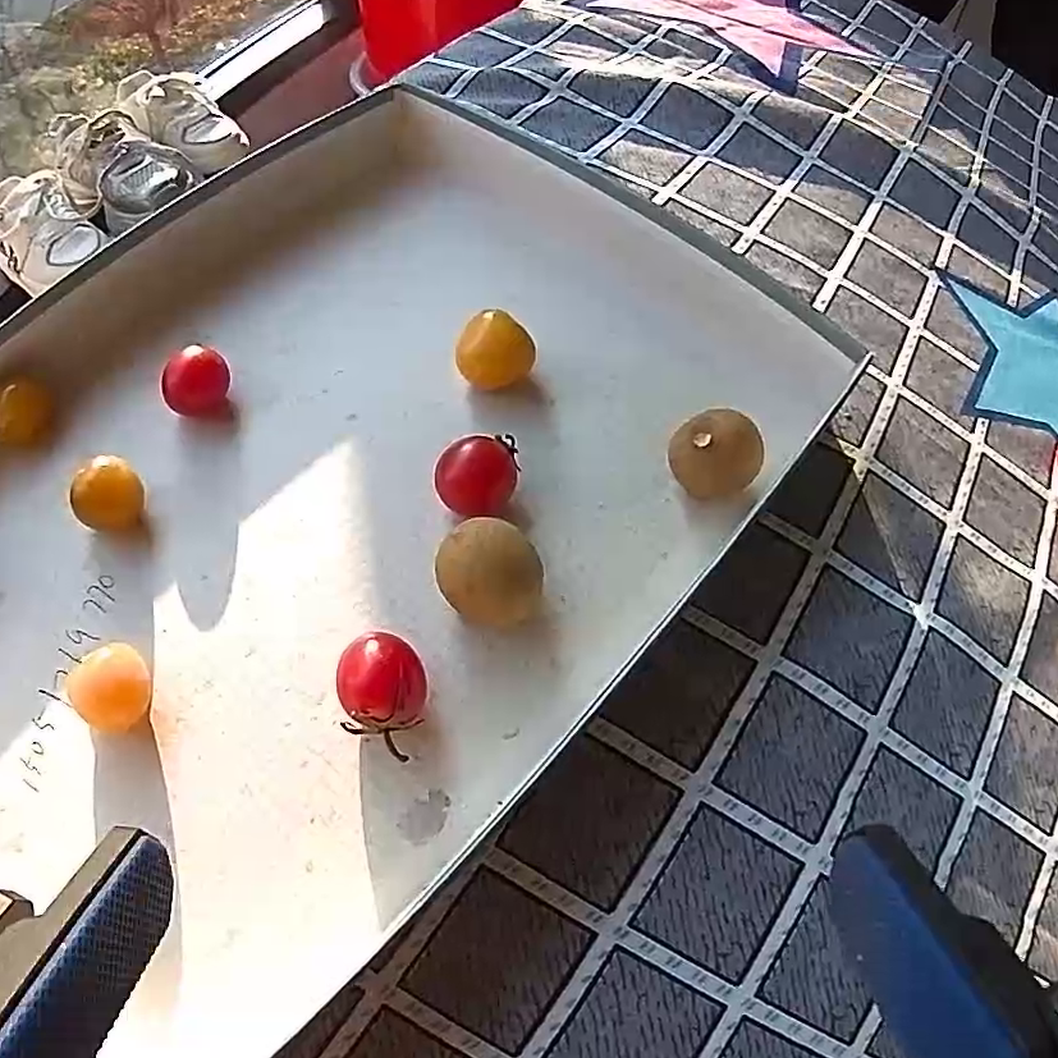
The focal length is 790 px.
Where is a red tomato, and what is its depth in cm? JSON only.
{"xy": [477, 468], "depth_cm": 20.6}
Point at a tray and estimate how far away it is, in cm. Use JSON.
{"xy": [335, 266], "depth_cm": 25.7}
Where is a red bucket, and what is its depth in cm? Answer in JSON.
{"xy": [413, 5], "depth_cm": 88.3}
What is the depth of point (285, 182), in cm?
25.2
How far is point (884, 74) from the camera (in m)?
0.37
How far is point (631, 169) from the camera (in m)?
0.30
